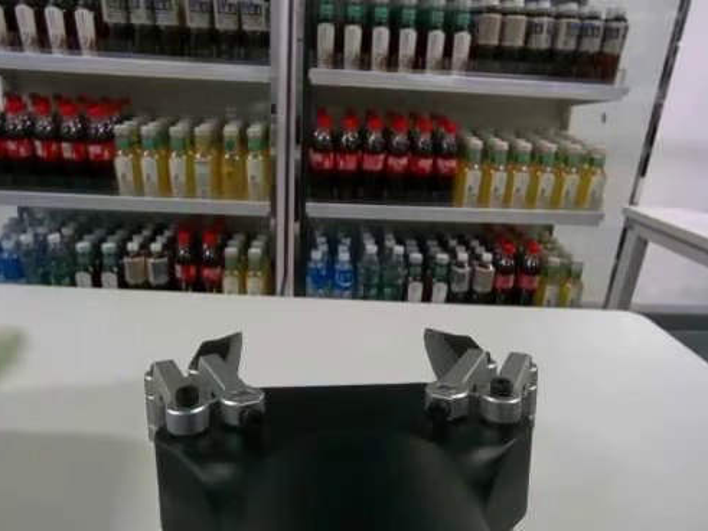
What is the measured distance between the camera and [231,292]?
141.2 cm

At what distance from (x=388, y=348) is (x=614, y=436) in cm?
20.8

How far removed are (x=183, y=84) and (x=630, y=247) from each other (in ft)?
4.619

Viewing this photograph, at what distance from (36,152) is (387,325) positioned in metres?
1.244

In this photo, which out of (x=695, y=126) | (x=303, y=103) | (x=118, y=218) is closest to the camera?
(x=303, y=103)

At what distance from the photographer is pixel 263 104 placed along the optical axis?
61.68 inches

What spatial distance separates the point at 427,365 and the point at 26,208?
5.559 feet

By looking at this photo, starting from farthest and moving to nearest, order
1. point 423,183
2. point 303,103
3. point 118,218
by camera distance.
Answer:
point 118,218
point 423,183
point 303,103

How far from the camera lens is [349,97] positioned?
5.088ft

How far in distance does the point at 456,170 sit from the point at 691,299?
1621mm

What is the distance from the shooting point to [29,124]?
1.272 meters

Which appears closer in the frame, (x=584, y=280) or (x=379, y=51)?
(x=379, y=51)

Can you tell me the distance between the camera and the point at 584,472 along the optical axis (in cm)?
34.1

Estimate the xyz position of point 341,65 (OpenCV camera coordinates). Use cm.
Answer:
(-3.6, -54.5, 130.9)

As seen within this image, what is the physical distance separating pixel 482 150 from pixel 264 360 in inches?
43.56

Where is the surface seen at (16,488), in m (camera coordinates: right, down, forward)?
(-0.210, 0.139, 0.290)

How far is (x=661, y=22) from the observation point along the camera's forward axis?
124.1 cm

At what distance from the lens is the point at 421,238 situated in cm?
159.9

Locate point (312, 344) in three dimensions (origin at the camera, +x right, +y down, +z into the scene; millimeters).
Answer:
(-42, 79, 479)

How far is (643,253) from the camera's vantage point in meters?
1.258

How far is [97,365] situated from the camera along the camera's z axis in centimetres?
42.0

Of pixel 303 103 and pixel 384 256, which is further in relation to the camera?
pixel 384 256

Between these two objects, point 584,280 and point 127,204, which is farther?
point 584,280
